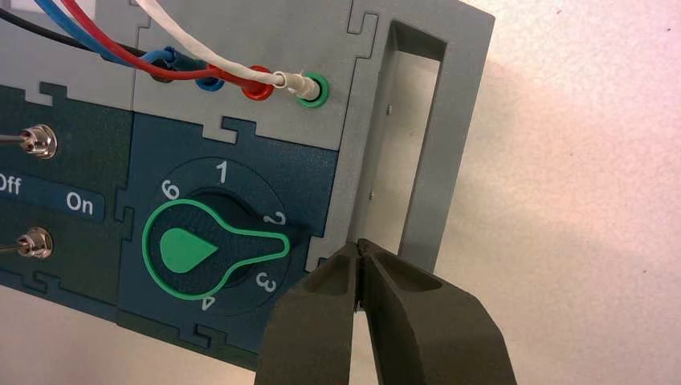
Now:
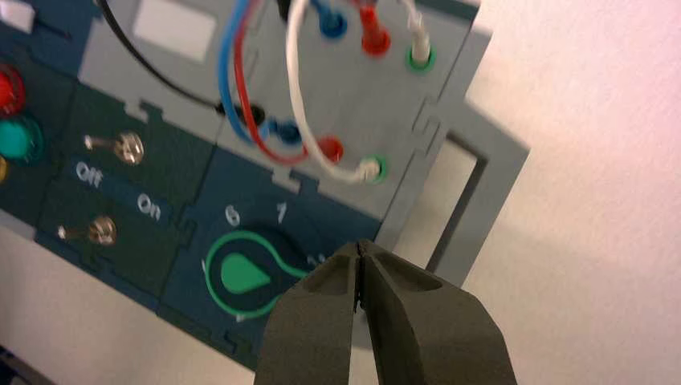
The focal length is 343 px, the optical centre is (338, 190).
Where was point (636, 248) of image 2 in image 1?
[594, 315]
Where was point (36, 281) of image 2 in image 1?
out of view
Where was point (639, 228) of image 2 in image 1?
[599, 296]
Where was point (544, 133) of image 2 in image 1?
[506, 187]
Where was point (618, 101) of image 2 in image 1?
[589, 158]
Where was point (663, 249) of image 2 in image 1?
[623, 319]
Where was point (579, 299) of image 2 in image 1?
[531, 362]
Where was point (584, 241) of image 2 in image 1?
[540, 304]
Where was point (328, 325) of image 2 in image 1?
on the gripper
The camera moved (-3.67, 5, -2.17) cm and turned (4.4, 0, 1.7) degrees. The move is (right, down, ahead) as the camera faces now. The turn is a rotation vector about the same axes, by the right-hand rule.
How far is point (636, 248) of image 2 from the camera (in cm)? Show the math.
Same point in image 1: (594, 315)
Lens distortion: small
Without the rotation = (594, 315) rotated by (-4.4, 0, -1.7) degrees = (606, 338)
Parallax in y = 338 − 248 = 90 px
Pixels from centre = 338 − 190 = 148 px
Depth = (focal length × move down − pixels from centre × move ahead) ÷ parallax = (343 × 5 − 148 × (-2.17)) ÷ 90 = (1715 − (-321.16)) ÷ 90 = 2036.16 ÷ 90 = 22.6 cm
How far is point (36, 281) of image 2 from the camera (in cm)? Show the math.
Same point in image 1: out of view, so can't triangulate
Depth by eye ≈ 33.2 cm
